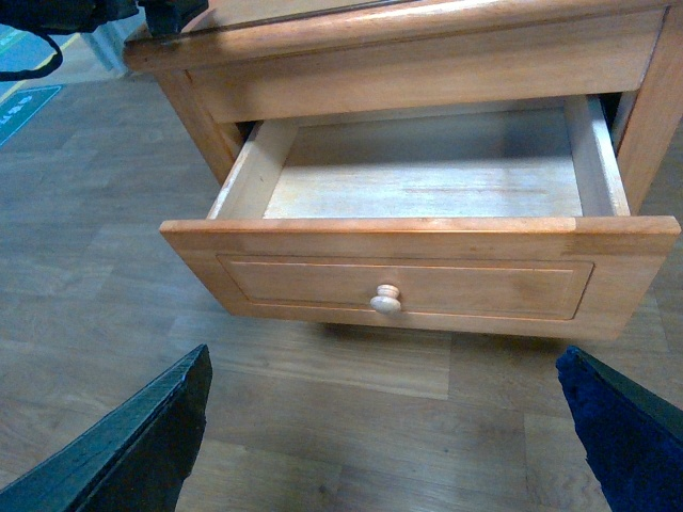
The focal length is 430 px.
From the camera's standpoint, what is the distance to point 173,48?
373 mm

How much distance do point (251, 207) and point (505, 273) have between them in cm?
27.8

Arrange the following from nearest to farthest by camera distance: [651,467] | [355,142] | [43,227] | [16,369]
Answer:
[651,467]
[355,142]
[16,369]
[43,227]

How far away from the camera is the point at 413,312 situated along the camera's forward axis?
0.382 metres

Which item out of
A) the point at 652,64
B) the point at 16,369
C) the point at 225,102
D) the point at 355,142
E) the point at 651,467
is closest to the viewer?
the point at 651,467

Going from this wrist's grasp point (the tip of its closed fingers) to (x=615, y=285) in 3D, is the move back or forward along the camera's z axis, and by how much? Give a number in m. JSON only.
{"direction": "forward", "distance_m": 0.195}

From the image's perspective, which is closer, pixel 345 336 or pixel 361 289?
pixel 361 289

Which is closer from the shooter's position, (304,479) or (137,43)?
(137,43)

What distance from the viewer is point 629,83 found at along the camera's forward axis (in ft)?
1.088

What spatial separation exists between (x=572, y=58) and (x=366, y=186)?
0.771 feet

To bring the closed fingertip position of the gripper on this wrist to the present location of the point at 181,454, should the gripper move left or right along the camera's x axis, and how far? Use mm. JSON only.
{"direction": "left", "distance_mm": 40}

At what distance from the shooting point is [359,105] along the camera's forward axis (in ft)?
1.292

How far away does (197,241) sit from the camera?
1.180ft

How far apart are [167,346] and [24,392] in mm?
300

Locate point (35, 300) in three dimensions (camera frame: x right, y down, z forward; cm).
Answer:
(-70.2, 9.0, 96.4)

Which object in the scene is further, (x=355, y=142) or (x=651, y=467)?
(x=355, y=142)

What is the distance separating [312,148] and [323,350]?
340 millimetres

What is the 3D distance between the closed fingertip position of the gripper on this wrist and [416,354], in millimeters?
599

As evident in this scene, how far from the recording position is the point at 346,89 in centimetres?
38.2

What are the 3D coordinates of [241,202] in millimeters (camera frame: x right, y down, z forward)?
(-105, -62, 447)

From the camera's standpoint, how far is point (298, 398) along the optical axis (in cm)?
67.8

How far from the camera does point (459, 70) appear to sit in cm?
34.8

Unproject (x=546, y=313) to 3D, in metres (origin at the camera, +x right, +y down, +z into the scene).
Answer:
(0.165, 0.042, 0.340)

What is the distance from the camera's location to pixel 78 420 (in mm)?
749

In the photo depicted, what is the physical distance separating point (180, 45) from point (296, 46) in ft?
0.353

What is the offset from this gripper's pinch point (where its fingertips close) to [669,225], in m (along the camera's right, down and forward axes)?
(0.183, -0.043, 0.145)

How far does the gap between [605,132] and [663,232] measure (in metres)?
0.147
